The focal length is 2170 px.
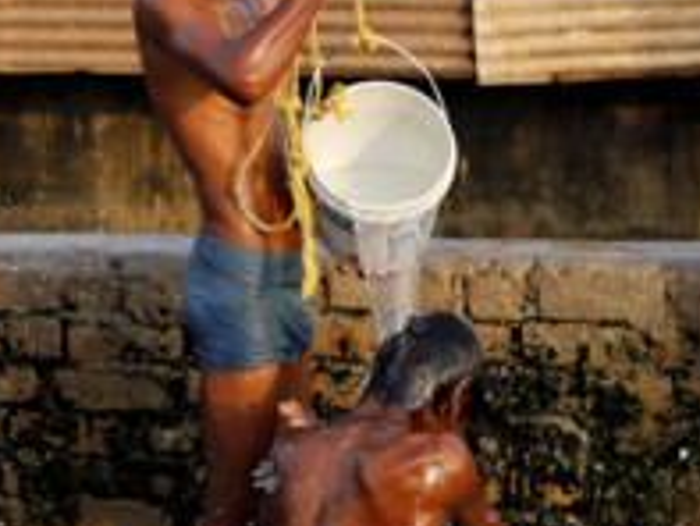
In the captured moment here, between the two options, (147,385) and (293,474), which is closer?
(293,474)

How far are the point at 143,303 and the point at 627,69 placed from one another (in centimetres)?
427

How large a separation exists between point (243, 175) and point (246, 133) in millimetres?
85

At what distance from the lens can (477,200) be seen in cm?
937

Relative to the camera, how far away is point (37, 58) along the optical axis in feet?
29.6

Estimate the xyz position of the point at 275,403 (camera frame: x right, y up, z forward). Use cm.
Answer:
(-14, -27, 418)

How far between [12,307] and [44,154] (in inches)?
190

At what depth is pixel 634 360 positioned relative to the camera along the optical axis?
4.64 m

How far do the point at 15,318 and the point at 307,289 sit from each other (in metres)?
0.99

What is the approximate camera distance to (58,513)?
491cm

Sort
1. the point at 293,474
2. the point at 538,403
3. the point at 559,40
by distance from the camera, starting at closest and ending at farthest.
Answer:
1. the point at 293,474
2. the point at 538,403
3. the point at 559,40

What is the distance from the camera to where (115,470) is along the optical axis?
4.86 metres

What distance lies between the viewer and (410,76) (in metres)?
8.82

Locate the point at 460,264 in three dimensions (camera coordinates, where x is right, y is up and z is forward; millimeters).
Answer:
(234, -4, 4642)

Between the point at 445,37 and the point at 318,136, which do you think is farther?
the point at 445,37

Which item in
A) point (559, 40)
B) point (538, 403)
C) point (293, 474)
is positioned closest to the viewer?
point (293, 474)

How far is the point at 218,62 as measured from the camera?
3.83 meters

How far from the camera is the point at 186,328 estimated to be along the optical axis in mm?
4298

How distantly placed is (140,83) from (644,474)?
511cm

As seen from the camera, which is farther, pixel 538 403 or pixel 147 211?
pixel 147 211

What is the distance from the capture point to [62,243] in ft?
16.0

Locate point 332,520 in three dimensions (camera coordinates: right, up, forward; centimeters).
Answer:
(-3, -45, 381)

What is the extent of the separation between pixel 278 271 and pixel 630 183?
5.27m
